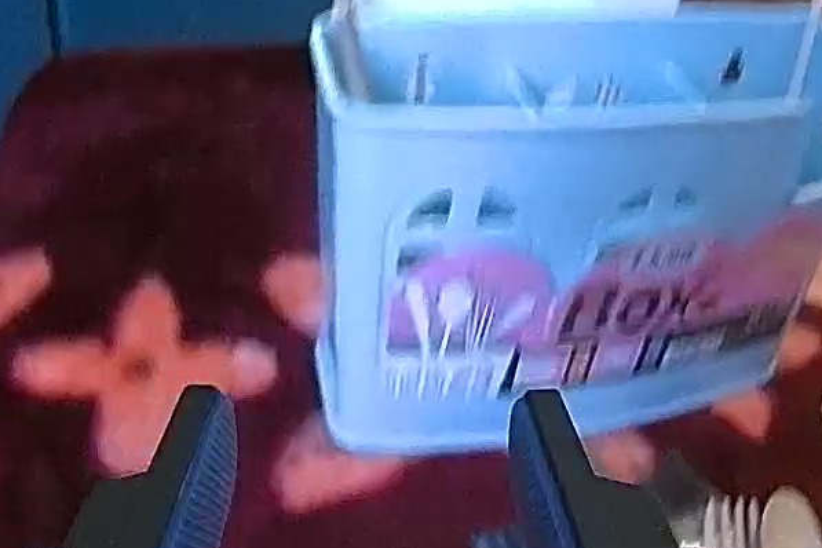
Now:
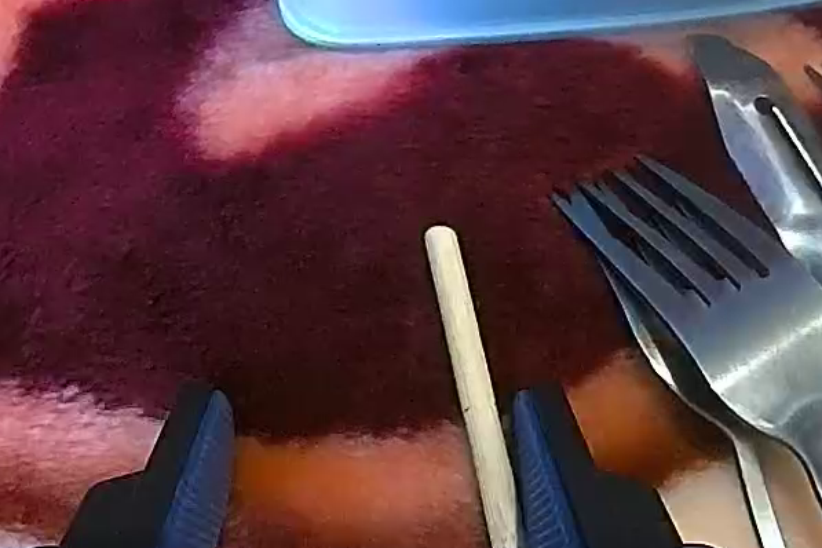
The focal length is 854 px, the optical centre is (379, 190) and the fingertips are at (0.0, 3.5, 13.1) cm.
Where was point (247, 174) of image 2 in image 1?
[306, 518]
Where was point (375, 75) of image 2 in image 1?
[379, 469]
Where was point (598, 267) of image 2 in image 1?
out of view
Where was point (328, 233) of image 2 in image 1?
out of view
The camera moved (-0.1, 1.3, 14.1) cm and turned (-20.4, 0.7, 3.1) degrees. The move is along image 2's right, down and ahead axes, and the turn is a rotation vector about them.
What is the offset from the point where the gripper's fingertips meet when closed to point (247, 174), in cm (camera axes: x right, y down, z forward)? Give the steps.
Match in image 1: (306, 518)
Lens distortion: significant, but it mostly cancels in the depth
Corrected for the turn = (306, 518) rotated by (20.4, -0.7, -3.1) degrees = (309, 203)
Shift in x = 309 − 247 = 62 px
Pixels from centre = 309 − 379 = -70 px
Depth = (focal length × move right − pixels from centre × move ahead) / shift = (854 × (-0.1) − (-70) × 14.1) / 62 = (-85.4 − (-987)) / 62 = 901.6 / 62 = 14.5 cm
Right of the camera = (x − centre x) × depth / focal length = (247 − 379) × 14.5 / 854 = -2.2 cm
Down from the camera = (y − centre y) × depth / focal length = (174 − 190) × 14.5 / 854 = -0.3 cm
Offset = (right, down, depth) − fingertips = (-2.2, -0.3, 14.5) − (0.0, 3.5, 13.1) = (-2.2, -3.8, 1.4) cm
Between the fingers? no
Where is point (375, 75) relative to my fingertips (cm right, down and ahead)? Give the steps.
Match in image 1: (379, 469)
Lens distortion: too large to triangulate
Estimated depth ≈ 16.1 cm
Right of the camera = (x − centre x) × depth / focal length = (375 − 379) × 16.1 / 854 = -0.1 cm
Down from the camera = (y − centre y) × depth / focal length = (75 − 190) × 16.1 / 854 = -2.2 cm
Offset = (right, down, depth) − fingertips = (-0.1, -2.2, 16.1) − (0.0, 3.5, 13.1) = (-0.1, -5.7, 3.0) cm
Between the fingers? no
